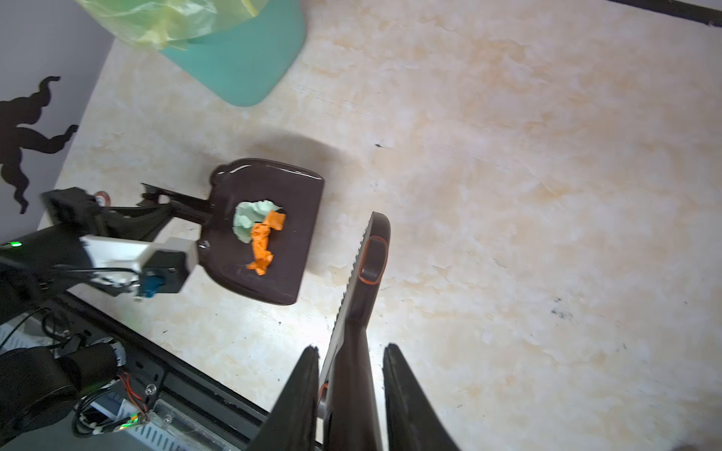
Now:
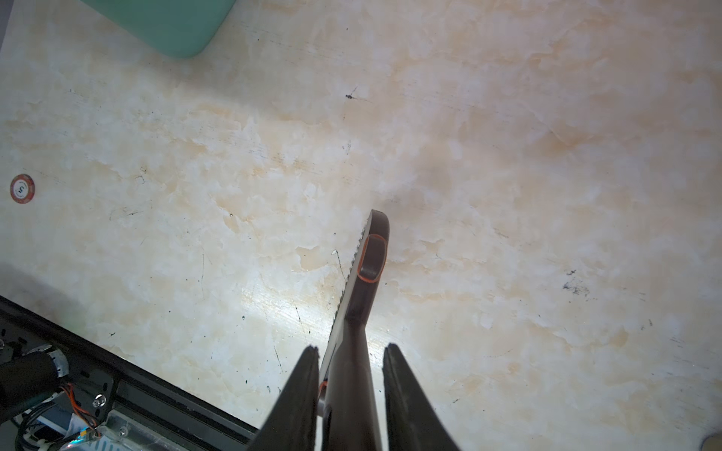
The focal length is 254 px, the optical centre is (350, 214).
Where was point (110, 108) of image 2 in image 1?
[180, 141]
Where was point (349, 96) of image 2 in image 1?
[377, 145]
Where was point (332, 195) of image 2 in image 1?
[360, 224]
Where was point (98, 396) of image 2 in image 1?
[149, 385]
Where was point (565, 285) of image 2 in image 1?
[553, 310]
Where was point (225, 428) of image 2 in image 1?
[257, 420]
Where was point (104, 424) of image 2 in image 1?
[152, 411]
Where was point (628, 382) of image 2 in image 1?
[607, 397]
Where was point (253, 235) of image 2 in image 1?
hidden
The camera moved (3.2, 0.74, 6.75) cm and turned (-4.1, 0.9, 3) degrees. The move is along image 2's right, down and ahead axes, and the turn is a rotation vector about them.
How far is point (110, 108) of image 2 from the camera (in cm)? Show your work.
In image 1: (180, 141)
Lens distortion: small
Without the rotation = (180, 141) rotated by (4.1, -0.9, -3) degrees = (166, 129)
Disparity in x = 166 - 110 = 56 px
Pixels from centre = 166 - 350 = -184 px
Depth = (focal length × move right - pixels from centre × move ahead) / disparity = (254 × 3.2 - (-184) × 6.75) / 56 = (812.8 - (-1242)) / 56 = 2054.8 / 56 = 36.7 cm
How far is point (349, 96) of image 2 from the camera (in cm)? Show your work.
In image 1: (377, 145)
Lens distortion: small, but non-square pixels can throw off triangulation
Depth by eye ≈ 31.2 cm
